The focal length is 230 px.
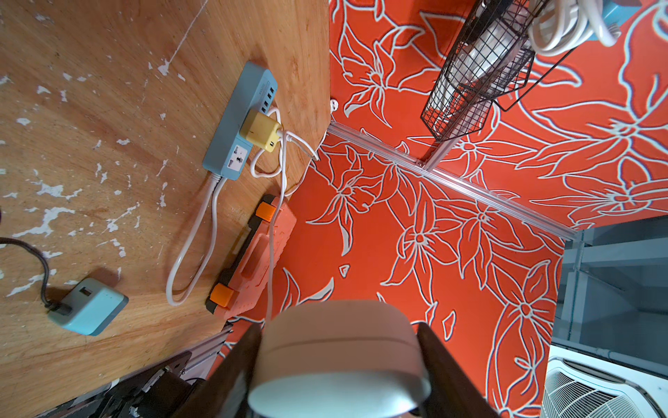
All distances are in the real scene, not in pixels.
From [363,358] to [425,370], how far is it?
0.074ft

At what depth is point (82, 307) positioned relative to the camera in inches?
8.77

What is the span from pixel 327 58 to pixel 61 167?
0.559 m

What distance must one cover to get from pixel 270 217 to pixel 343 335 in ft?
1.635

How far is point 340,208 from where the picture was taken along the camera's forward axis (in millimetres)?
854

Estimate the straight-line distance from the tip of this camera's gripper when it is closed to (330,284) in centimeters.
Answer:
71.8

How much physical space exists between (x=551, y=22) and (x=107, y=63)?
41.3 cm

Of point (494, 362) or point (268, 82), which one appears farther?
point (494, 362)

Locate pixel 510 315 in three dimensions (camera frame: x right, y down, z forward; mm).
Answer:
(565, 347, 764)

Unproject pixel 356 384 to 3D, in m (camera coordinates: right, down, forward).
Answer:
(0.005, 0.049, 0.068)

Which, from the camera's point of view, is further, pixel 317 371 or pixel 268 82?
pixel 268 82

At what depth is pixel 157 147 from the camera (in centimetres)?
25.5

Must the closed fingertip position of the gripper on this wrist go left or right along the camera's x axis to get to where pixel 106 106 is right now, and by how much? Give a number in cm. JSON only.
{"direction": "left", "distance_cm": 19.5}

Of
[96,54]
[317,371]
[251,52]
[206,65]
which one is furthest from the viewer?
[251,52]

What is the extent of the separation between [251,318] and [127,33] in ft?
2.423

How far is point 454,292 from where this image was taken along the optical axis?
78.0 centimetres

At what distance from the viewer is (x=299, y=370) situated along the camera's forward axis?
66mm

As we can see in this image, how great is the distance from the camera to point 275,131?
32.7cm

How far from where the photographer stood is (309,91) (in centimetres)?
57.4

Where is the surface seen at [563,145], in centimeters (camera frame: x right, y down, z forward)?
(56.4, -13.3, 58.4)

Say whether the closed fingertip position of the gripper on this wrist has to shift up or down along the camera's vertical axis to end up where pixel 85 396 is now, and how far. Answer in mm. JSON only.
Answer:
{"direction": "down", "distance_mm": 183}

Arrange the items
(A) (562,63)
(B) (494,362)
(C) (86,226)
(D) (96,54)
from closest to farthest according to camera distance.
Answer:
(D) (96,54) → (C) (86,226) → (A) (562,63) → (B) (494,362)

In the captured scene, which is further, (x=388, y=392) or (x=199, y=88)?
(x=199, y=88)

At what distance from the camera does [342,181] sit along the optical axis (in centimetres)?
88.4

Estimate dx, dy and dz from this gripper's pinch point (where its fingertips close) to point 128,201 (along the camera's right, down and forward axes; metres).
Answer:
(-0.224, -0.051, 0.154)

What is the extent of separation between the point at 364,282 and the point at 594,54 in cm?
72.1

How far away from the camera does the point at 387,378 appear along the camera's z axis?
0.218 feet
